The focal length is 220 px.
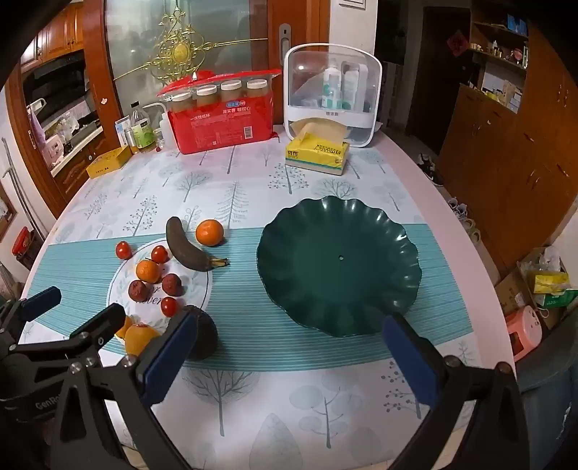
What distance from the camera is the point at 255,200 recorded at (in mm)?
419

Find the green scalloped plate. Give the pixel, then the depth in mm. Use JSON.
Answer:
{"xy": [339, 267], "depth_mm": 314}

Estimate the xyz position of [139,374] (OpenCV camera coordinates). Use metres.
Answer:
(-0.055, 0.046, 0.057)

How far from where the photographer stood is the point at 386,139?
0.639 m

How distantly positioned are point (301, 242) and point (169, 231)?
218mm

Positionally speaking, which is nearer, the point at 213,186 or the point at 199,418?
the point at 199,418

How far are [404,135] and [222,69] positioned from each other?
2.889 m

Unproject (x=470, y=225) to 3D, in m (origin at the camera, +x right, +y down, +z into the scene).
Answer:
(1.495, -0.196, 1.367)

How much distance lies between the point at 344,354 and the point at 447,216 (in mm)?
384

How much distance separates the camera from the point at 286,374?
0.748ft

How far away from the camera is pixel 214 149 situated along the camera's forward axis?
1.884 feet

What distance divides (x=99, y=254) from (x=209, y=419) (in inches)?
15.12

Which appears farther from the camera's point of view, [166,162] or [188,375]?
[166,162]

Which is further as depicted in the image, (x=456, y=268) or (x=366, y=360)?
(x=456, y=268)

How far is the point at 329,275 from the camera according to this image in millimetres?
306

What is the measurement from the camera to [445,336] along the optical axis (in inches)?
9.51

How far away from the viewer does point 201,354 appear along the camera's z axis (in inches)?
8.12

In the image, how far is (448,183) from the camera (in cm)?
166.0
